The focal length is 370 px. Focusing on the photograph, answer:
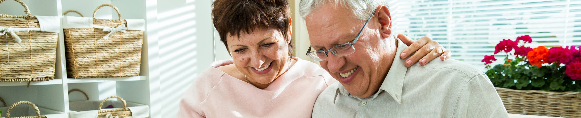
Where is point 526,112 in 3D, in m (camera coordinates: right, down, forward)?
(1.32, 0.30, 2.10)

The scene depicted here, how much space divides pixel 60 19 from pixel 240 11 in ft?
3.62

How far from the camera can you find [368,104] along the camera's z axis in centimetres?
119

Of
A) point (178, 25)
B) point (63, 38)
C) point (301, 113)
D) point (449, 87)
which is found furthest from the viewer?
point (178, 25)

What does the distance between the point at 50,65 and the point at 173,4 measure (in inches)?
35.1

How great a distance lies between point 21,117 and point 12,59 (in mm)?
281

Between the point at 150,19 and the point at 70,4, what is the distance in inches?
20.9

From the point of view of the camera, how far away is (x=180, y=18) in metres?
2.60

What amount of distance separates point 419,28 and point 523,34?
2.49 ft

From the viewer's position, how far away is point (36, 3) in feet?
6.74

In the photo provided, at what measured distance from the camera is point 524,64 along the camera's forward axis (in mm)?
2301

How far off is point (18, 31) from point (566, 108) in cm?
277

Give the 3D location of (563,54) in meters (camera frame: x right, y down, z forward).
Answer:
(1.48, -0.02, 2.03)

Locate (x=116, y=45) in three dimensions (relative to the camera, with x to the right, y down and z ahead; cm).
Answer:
(-96, -7, 207)

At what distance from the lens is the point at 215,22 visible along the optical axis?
1513mm

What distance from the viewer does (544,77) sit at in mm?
2148

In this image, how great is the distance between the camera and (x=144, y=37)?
2.23 meters

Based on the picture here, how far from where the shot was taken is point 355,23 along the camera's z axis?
1.07 m

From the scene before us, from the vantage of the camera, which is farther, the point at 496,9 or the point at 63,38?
the point at 496,9

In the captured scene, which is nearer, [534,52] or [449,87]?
[449,87]

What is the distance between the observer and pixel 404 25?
129 inches

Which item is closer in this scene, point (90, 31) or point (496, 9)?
point (90, 31)

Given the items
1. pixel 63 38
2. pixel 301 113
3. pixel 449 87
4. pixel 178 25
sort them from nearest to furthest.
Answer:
pixel 449 87 → pixel 301 113 → pixel 63 38 → pixel 178 25
